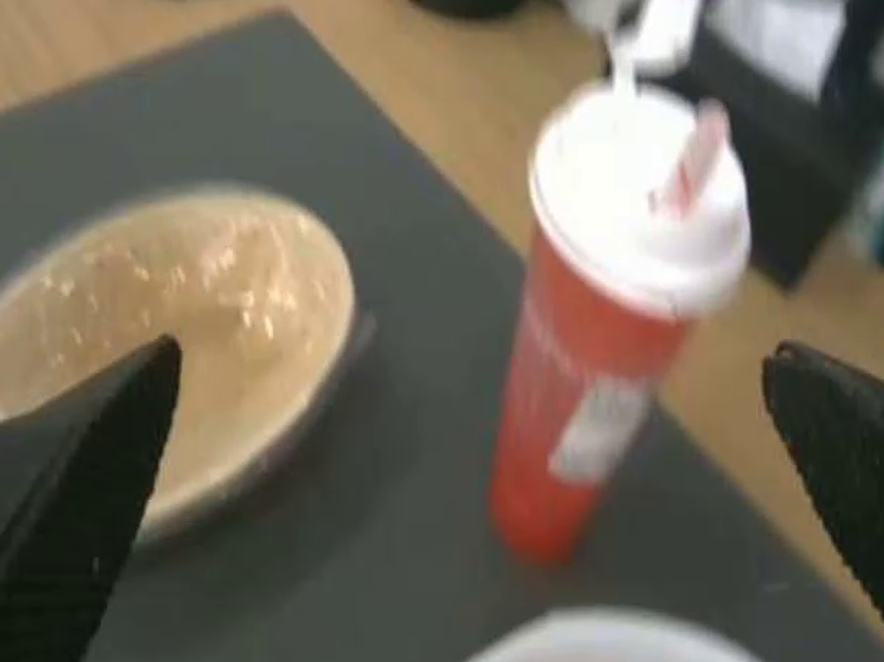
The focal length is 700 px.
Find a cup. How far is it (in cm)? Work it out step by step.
Pixel: (605, 335)
Opposite edges: (524, 289), (715, 311)
Size in pixels = √((715 − 524)² + (311 − 289)²) = 192 px
Actual size ≈ 7.7 cm
Distance from the camera = focal length × actual size / size in pixels = 700 × 7.7 / 192 = 28.1 cm
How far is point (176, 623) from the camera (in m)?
0.347
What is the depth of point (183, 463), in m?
0.369
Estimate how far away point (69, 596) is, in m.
0.086
